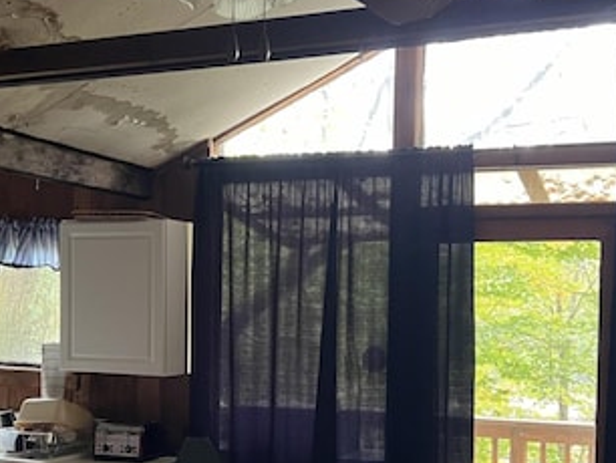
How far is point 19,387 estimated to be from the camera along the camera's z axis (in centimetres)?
502

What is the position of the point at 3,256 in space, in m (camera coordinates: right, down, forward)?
(-1.61, 0.13, 5.04)

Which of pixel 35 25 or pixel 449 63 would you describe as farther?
pixel 449 63

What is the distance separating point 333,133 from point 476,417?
1.45m

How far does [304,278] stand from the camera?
4.35 meters

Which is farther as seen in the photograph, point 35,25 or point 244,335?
point 244,335

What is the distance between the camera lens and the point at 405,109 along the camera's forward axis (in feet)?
14.6

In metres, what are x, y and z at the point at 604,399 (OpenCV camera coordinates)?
(1.23, 0.70, 4.03)

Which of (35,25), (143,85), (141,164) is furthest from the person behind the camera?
(141,164)

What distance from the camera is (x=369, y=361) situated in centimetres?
423

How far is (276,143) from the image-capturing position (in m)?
4.68

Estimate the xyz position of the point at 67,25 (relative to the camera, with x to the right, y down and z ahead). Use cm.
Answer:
(-82, -70, 332)

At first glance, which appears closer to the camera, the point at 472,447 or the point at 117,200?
the point at 472,447

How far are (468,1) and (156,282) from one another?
6.84 feet

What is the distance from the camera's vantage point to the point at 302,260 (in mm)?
4360

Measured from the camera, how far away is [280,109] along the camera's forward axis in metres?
4.69

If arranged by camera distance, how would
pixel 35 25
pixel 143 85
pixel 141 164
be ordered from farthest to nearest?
pixel 141 164
pixel 143 85
pixel 35 25

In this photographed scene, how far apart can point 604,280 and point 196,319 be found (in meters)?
1.82

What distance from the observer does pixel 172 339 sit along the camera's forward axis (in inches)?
176

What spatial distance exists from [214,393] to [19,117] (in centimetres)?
153

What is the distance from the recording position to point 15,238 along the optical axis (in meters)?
5.02

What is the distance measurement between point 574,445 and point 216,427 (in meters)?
1.61

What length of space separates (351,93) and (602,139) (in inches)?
45.1
